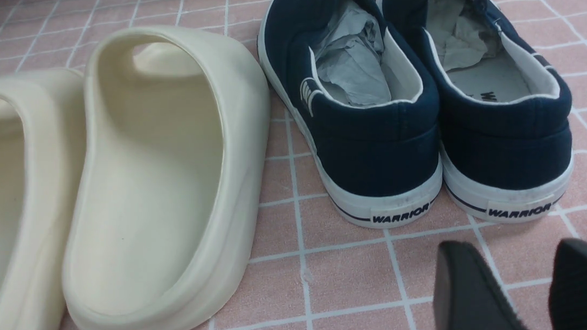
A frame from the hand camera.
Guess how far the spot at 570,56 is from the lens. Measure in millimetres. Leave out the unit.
368
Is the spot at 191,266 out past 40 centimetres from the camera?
No.
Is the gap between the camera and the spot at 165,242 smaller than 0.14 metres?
No.
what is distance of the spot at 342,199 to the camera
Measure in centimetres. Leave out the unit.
27.5
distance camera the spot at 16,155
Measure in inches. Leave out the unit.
13.0
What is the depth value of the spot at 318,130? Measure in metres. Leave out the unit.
0.258
